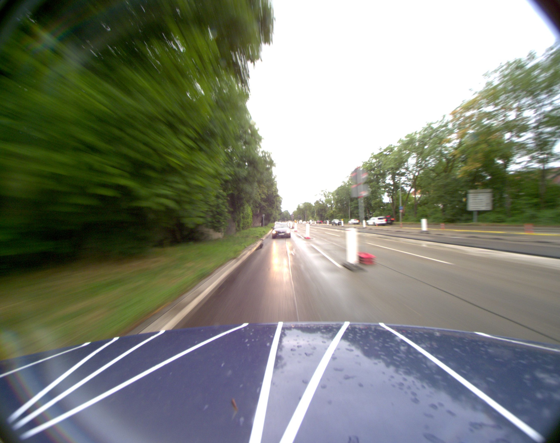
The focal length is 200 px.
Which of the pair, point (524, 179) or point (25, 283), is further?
point (524, 179)

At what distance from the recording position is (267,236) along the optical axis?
68.8 feet

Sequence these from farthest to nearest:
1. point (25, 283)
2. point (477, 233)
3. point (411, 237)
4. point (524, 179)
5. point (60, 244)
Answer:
point (524, 179) > point (477, 233) > point (411, 237) > point (60, 244) > point (25, 283)

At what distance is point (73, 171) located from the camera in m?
2.69

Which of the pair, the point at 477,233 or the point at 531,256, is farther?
the point at 477,233

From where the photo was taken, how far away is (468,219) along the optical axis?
26.4 metres

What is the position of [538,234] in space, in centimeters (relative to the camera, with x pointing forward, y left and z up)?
(1416, -1853, -79)

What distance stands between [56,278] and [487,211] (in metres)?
40.6

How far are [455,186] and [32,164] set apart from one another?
36364 millimetres

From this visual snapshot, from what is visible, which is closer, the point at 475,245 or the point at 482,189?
the point at 475,245

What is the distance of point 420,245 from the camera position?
472 inches

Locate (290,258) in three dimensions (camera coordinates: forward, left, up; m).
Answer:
(9.14, -0.42, -1.60)

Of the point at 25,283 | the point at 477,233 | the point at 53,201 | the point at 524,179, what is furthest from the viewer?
the point at 524,179

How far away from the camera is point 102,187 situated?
3188 mm

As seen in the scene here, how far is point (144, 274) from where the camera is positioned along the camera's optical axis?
17.3ft

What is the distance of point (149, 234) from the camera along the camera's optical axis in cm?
609

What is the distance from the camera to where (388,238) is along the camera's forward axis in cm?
1663

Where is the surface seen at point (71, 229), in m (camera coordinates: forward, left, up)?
(4.06, 4.33, -0.12)

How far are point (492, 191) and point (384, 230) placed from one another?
17706 millimetres

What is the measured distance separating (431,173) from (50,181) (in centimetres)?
4465

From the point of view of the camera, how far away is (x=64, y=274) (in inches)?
199

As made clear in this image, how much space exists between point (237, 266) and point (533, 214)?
28.8 meters

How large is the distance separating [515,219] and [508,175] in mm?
9459
